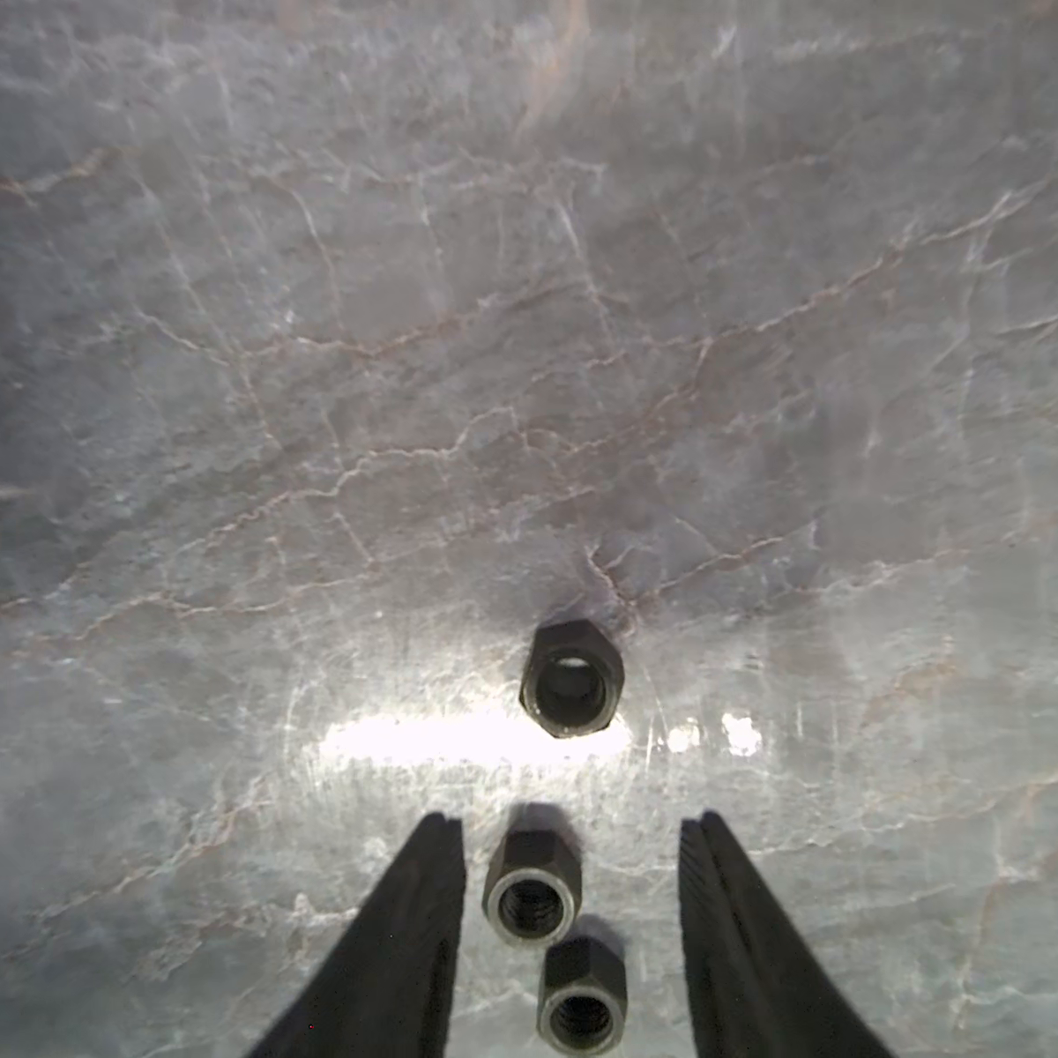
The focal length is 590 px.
Check whether the black nut at (534, 883) measures more than 0.98 cm from side to side. Yes.
Please tell me the depth of the black nut at (534, 883) as seen from the camera. Tell me briefly. Maybe 14.2 cm.
